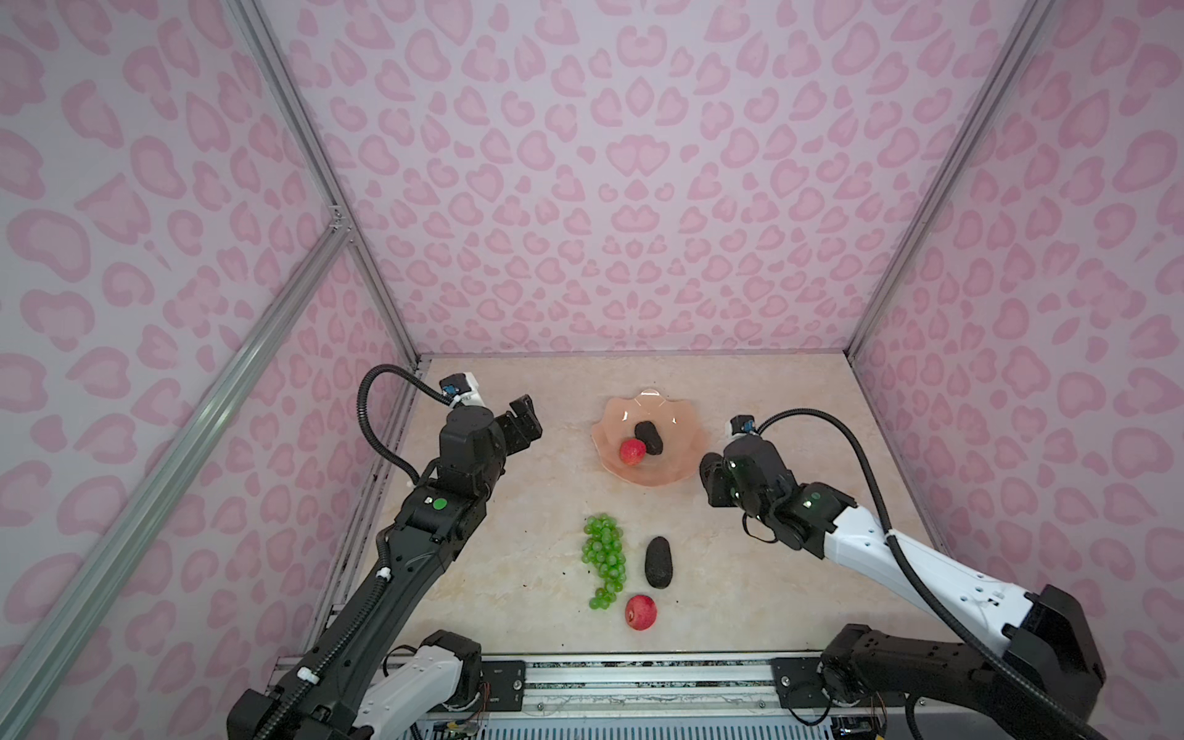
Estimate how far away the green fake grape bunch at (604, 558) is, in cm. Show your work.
True size ≈ 15.5 cm
Opposite edges: (597, 515), (611, 602)
Apparent size = √((611 - 597)² + (602 - 515)²) = 88 px
Focal length ≈ 460 px
Distance from the camera = focal length × true size / apparent size = 460 × 15.5 / 88 = 81.0 cm
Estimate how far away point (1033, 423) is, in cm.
75.8
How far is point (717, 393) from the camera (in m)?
1.151
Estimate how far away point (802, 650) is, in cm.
78.2
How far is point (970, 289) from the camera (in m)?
0.877
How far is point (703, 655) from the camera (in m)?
0.781
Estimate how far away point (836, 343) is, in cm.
124.9
